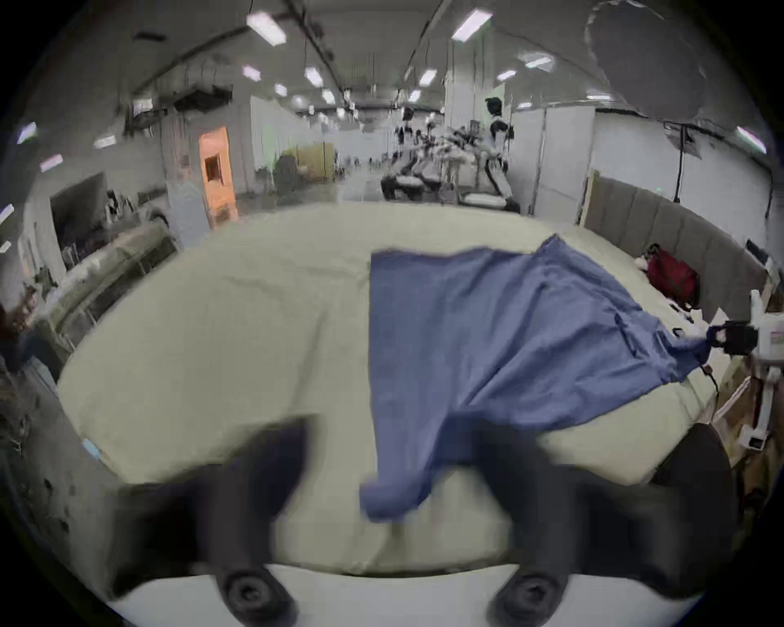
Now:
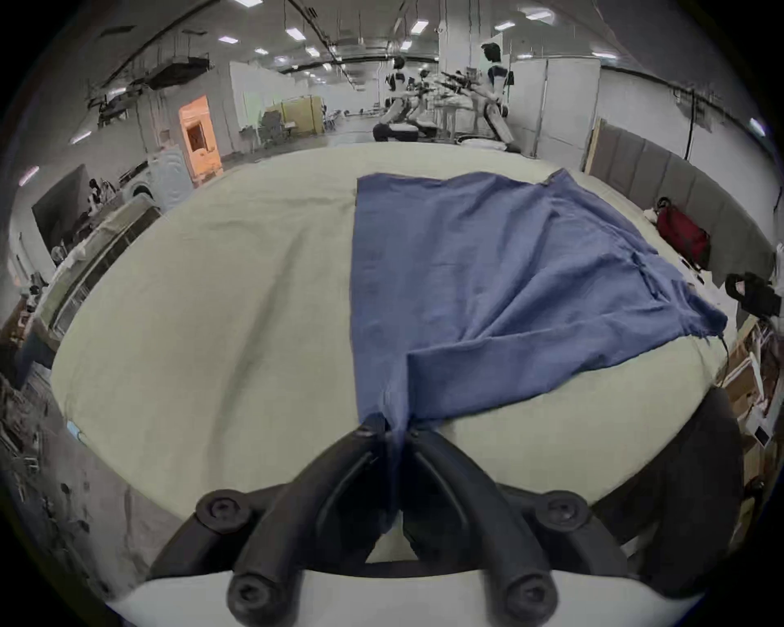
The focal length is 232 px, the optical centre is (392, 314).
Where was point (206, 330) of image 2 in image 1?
[242, 391]
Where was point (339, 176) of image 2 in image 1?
[353, 246]
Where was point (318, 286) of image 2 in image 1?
[341, 364]
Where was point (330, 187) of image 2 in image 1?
[346, 258]
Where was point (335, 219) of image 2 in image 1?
[351, 297]
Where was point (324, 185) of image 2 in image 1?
[339, 256]
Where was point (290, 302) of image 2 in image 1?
[318, 376]
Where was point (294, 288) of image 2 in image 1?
[321, 364]
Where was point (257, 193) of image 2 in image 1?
[276, 253]
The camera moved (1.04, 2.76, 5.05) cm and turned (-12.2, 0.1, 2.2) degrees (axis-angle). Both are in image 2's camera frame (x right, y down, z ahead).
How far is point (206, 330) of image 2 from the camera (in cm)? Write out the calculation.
Same point in image 1: (242, 391)
Lens distortion: too large to triangulate
Estimated depth ≈ 16.1 cm
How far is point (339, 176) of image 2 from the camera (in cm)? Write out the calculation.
Same point in image 1: (353, 246)
Lens distortion: too large to triangulate
Estimated depth ≈ 42.4 cm
